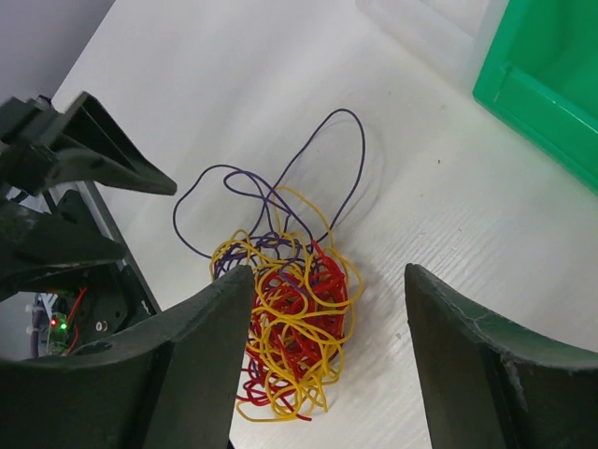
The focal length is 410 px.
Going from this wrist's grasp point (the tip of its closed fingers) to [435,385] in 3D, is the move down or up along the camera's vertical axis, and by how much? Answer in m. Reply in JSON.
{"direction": "down", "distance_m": 0.025}

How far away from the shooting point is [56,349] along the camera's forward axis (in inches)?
16.47

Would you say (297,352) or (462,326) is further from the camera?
(297,352)

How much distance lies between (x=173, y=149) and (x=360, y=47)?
0.210 metres

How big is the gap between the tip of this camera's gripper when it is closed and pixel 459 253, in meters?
0.126

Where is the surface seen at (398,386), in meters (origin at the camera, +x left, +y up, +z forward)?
(-0.062, -0.100, 0.244)

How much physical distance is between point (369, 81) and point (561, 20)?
13.3 cm

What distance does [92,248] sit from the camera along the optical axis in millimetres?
286

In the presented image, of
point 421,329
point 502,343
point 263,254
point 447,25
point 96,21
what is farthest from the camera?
point 96,21

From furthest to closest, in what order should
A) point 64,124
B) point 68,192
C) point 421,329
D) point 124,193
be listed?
point 68,192
point 124,193
point 64,124
point 421,329

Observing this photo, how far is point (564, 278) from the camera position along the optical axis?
20.7 cm

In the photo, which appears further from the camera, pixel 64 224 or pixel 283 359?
pixel 64 224

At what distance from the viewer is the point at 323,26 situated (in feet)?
1.113

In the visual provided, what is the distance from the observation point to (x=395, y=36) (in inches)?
11.73

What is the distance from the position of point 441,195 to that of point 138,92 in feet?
1.219

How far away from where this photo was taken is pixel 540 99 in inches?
7.57

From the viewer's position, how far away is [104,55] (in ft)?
1.746

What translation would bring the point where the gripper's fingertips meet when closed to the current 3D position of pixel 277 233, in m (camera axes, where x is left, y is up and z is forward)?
(0.027, 0.010, 0.165)

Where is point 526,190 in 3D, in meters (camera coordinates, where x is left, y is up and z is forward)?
(-0.134, 0.020, 0.226)

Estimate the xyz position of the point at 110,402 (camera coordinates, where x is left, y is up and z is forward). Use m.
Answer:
(0.025, -0.024, 0.057)

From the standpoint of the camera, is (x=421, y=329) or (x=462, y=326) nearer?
(x=462, y=326)

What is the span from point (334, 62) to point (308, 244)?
150 mm

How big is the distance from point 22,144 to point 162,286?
0.225 meters

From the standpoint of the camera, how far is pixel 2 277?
0.223 m

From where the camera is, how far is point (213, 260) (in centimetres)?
33.3

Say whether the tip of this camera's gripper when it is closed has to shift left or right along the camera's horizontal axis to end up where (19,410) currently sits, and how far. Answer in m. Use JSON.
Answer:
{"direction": "left", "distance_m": 0.041}

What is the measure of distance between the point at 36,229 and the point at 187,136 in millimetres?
179
